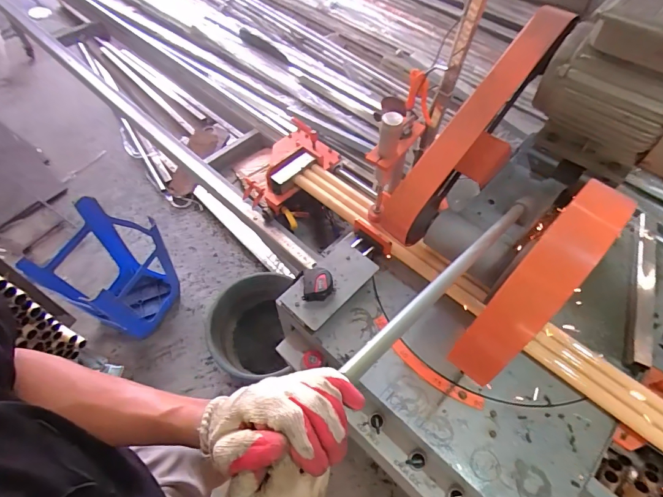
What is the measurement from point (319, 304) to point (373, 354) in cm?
38.3

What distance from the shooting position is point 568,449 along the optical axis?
0.688 metres

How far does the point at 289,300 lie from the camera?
0.822m

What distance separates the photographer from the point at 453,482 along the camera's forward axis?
0.726 metres

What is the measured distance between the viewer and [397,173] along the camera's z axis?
2.645ft

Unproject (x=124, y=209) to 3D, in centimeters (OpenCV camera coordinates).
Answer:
(-97.7, -18.7, 184.7)

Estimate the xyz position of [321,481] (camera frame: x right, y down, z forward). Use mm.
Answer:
(-9, 213, 364)

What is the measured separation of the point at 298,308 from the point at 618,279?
691 millimetres

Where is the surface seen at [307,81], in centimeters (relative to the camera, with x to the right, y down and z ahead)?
(-13.7, -93.8, 219.6)

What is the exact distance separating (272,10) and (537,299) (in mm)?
2618

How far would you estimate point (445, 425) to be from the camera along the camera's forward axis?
2.331 ft

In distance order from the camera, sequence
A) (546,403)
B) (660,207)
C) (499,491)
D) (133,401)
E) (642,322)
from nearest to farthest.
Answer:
(133,401) → (499,491) → (546,403) → (642,322) → (660,207)

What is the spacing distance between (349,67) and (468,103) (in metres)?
1.661

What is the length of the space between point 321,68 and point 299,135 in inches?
49.70

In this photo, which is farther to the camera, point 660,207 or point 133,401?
point 660,207

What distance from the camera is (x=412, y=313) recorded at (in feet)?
1.624

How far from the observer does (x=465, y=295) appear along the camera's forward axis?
823 millimetres

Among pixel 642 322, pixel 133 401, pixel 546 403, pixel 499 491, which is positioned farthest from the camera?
pixel 642 322

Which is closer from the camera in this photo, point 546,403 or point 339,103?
point 546,403

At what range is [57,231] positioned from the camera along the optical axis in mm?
1727

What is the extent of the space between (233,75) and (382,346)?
7.215 feet

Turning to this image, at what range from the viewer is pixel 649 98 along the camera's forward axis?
2.109 feet
